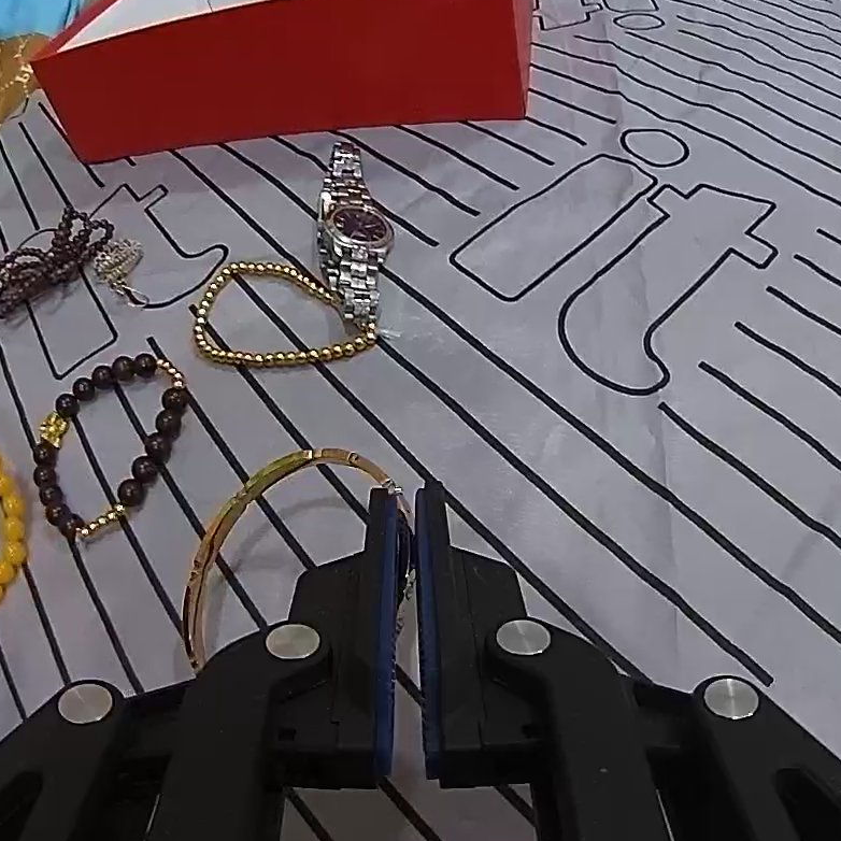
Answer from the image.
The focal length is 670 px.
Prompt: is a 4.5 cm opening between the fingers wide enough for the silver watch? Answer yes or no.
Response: Yes.

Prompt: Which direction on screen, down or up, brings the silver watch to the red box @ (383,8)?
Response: Up.

